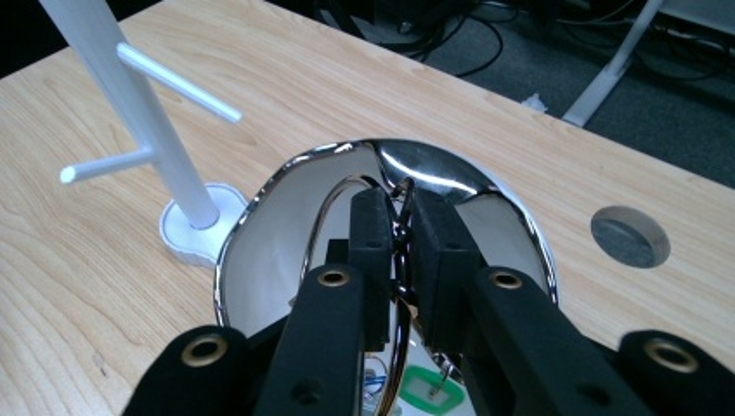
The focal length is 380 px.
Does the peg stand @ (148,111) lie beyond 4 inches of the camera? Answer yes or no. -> Yes
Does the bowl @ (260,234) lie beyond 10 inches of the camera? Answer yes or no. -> No
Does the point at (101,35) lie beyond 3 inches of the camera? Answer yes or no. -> Yes
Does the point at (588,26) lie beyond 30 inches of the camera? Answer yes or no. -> Yes
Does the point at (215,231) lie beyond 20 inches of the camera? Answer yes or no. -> No
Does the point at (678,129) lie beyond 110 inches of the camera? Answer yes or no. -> No
